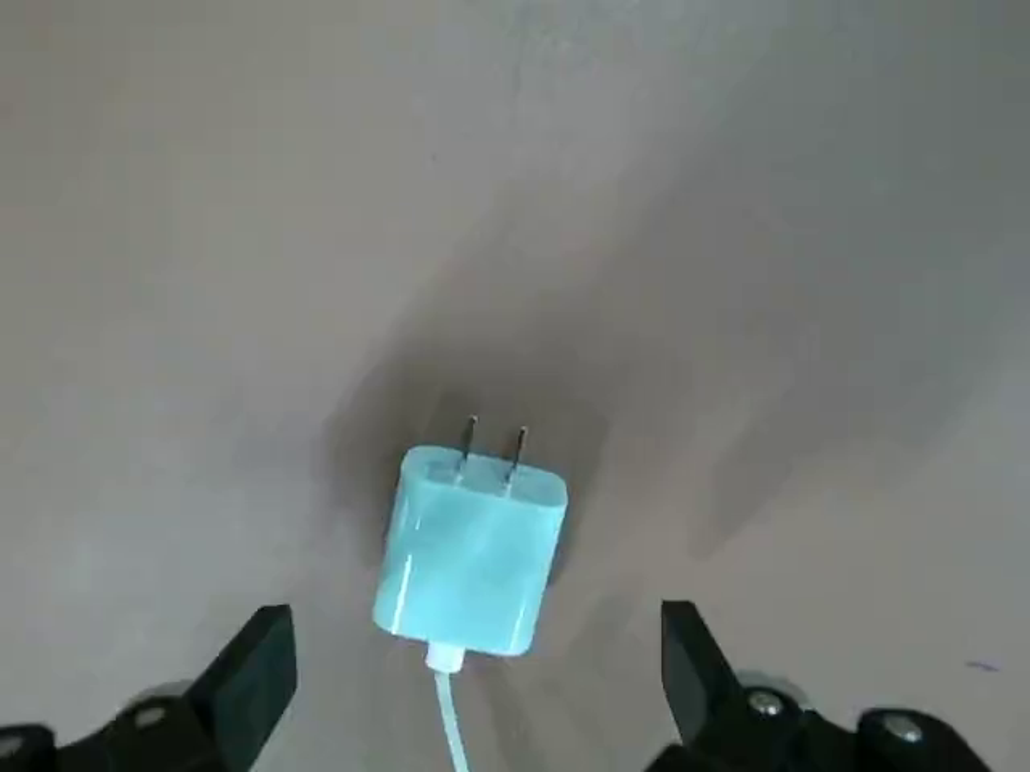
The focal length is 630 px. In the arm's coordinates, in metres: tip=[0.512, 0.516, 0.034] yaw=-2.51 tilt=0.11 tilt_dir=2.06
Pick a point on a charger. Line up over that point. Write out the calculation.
Charger: at (477, 518)
Going straight down, the gripper lands at: (482, 606)
Error right in the picture ≈ -0.001 m
Error up in the picture ≈ 0.026 m
Picture right, in the arm's axes = (cos(yaw), sin(yaw)) = (cos(-2.51), sin(-2.51)) = (-0.807, -0.590)
Picture up, in the arm's axes = (-sin(yaw), cos(yaw)) = (0.590, -0.807)
Move = error right × picture right + error up × picture up = -0.001 × (-0.807, -0.590) + 0.026 × (0.590, -0.807) = (0.016, -0.020) m
New position = tip + move = (0.512, 0.516) + (0.016, -0.020) = (0.528, 0.496) m
Length of the move = √(0.016² + (-0.020)²) = 0.026 m
Already lined up (within 0.02 m)? 0.026 ≥ 0.02, so no
